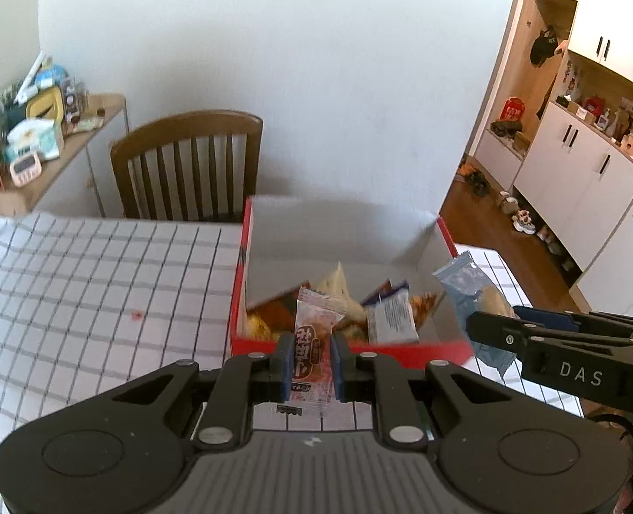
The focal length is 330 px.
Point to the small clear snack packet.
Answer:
(314, 333)

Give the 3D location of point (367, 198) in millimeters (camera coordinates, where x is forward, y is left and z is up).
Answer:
(1318, -209, 242)

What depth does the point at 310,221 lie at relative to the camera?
453 mm

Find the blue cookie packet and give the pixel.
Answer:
(471, 293)

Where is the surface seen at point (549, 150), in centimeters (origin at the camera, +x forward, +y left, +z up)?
(183.3, -170.4, 78.6)

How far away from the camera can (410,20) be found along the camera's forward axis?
80.9 centimetres

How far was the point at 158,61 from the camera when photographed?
81.6cm

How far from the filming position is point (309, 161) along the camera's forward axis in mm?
1169

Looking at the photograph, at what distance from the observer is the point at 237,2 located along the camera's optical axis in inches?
28.80

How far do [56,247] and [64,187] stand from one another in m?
0.26

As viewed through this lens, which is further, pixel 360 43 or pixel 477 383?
pixel 360 43

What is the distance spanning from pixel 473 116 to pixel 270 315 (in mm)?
1138

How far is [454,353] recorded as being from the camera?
1.048 ft

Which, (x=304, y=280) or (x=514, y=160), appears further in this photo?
(x=514, y=160)

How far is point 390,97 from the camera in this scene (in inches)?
39.86

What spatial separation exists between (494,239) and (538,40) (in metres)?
1.93

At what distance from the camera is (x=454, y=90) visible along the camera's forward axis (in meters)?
0.99

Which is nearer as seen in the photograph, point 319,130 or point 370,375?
point 370,375

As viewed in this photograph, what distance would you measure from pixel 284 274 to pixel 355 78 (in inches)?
31.53
